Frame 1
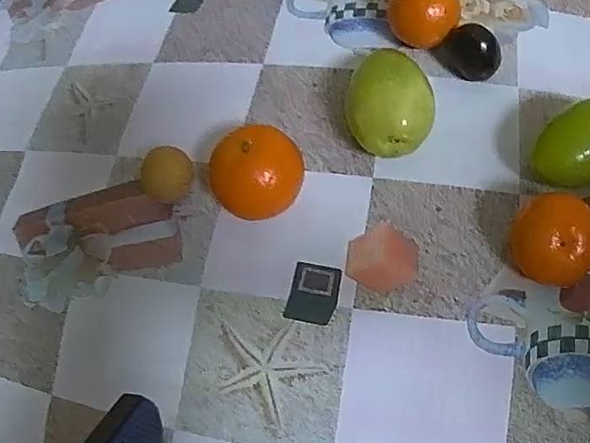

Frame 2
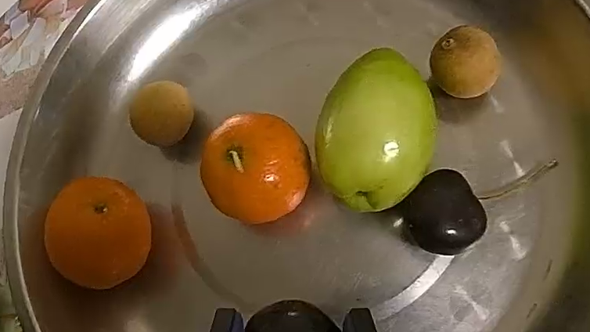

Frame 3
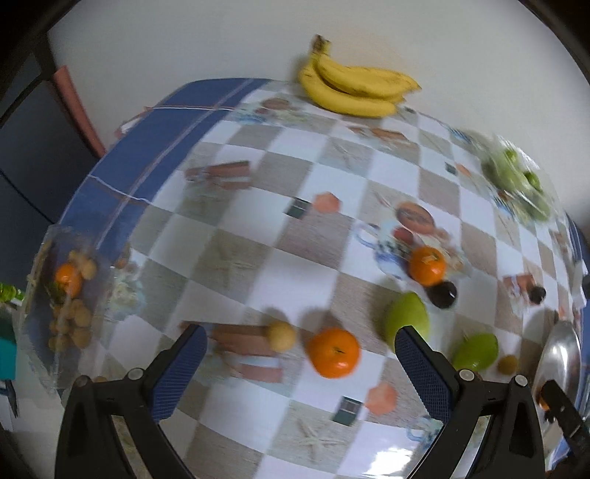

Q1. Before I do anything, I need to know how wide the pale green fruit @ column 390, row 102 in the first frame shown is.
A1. 1.5 inches.

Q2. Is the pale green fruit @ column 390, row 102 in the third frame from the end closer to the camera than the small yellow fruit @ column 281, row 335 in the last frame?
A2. No.

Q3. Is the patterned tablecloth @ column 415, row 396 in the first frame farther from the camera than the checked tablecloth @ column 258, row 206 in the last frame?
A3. No.

